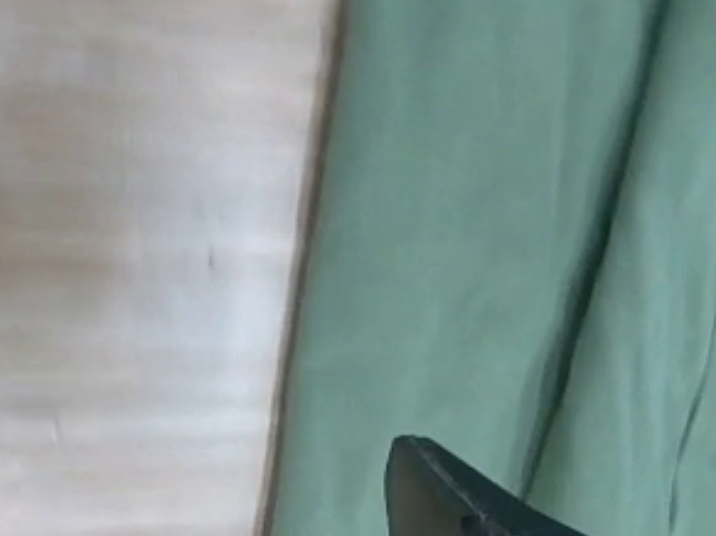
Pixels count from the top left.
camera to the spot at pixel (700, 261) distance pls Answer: 27.4 centimetres
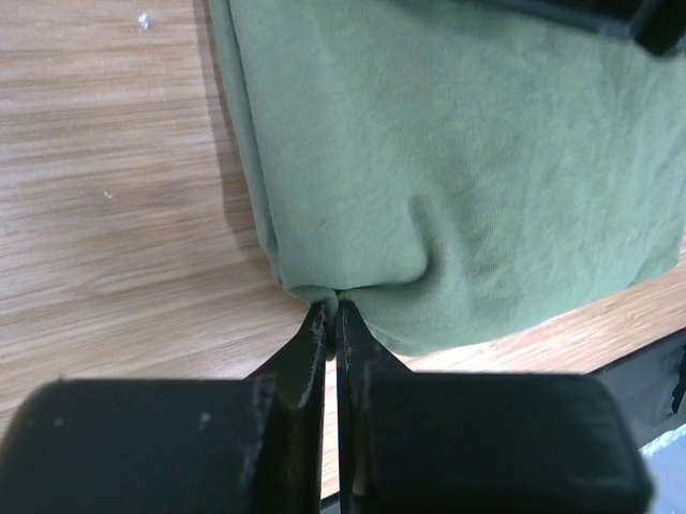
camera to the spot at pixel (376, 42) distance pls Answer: 12.8 centimetres
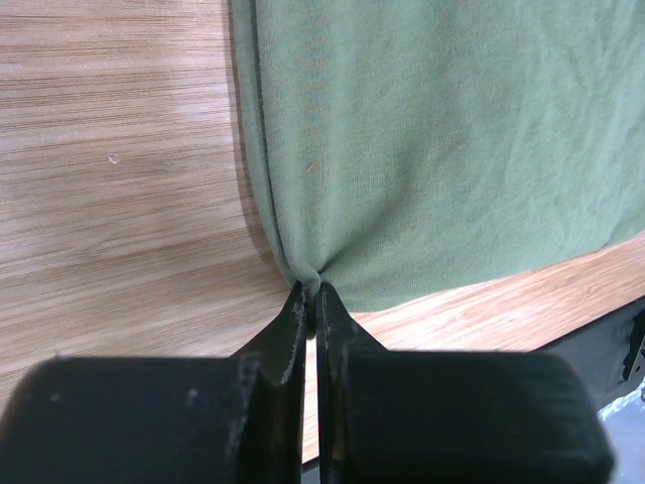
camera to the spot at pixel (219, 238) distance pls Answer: 12.9 centimetres
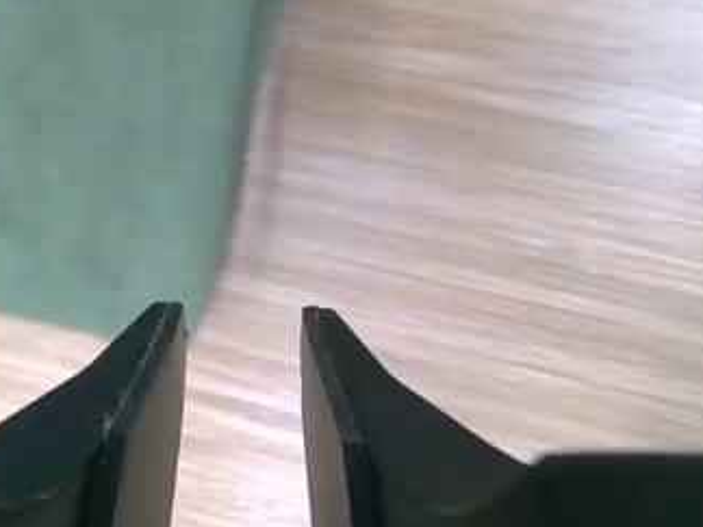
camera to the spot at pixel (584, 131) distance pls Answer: 18.6 centimetres
